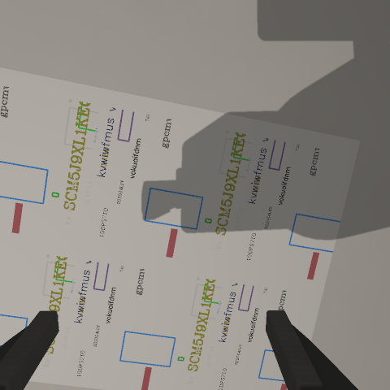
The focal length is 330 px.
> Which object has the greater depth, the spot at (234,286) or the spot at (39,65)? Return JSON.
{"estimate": "spot at (234,286)"}
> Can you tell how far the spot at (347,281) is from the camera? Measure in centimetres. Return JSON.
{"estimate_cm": 24.6}
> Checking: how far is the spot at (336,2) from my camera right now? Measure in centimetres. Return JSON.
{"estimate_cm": 21.9}
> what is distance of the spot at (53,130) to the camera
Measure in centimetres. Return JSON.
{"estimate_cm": 20.9}
